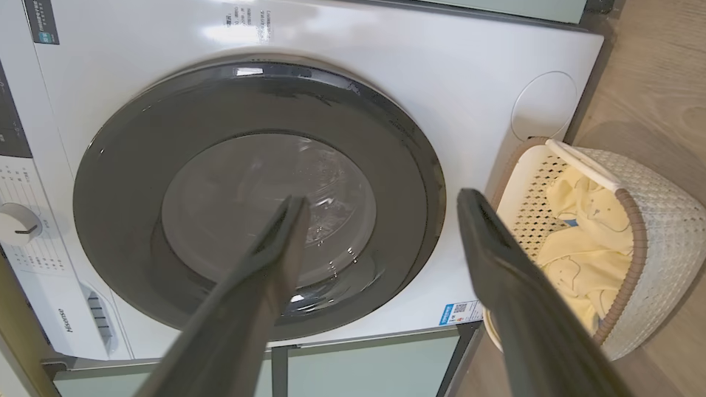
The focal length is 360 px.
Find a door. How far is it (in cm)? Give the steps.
Position in the image: (136, 185)
Endpoints: (77, 174), (443, 221)
Apparent span = √((443 − 77)² + (221 − 174)²) = 369 px
Real span ≈ 45.7 cm
Distance = focal length × real span / apparent span = 360 × 45.7 / 369 = 44.6 cm
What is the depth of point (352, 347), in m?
0.709
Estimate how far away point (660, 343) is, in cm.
45.3
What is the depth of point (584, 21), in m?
0.497
